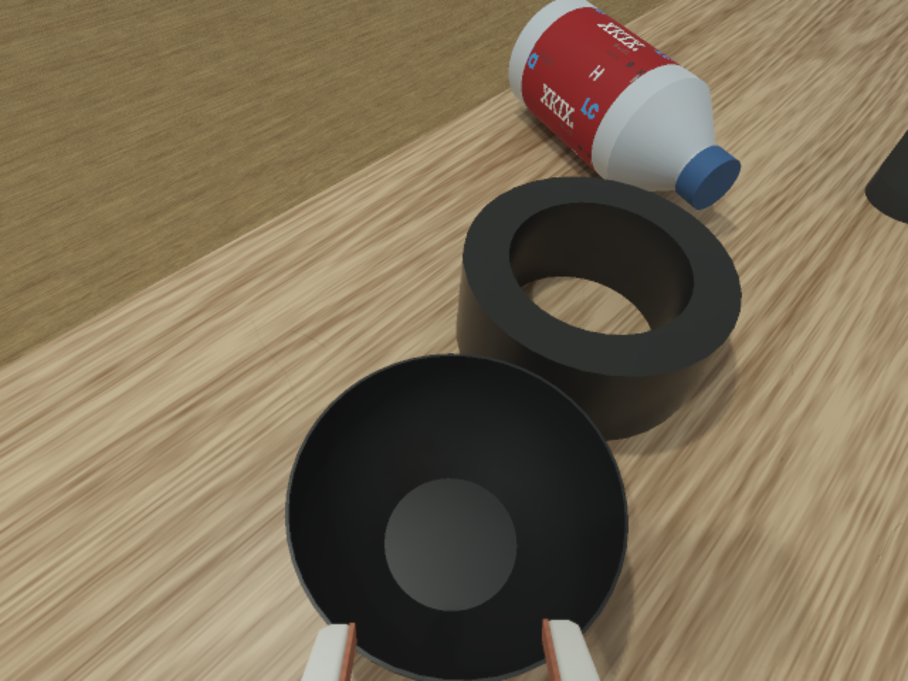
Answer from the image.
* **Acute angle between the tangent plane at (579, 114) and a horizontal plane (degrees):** 80 deg
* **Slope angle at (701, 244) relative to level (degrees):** 0 deg
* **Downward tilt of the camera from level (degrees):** 52 deg
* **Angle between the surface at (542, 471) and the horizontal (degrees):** 52 deg
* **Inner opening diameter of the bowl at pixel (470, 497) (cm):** 10.1cm
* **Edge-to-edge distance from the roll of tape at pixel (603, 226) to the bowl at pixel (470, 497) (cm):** 0.8cm
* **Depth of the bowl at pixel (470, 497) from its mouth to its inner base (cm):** 4.5cm
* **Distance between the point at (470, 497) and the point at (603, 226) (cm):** 13.9cm
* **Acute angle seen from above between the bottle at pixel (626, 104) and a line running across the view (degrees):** 61 deg
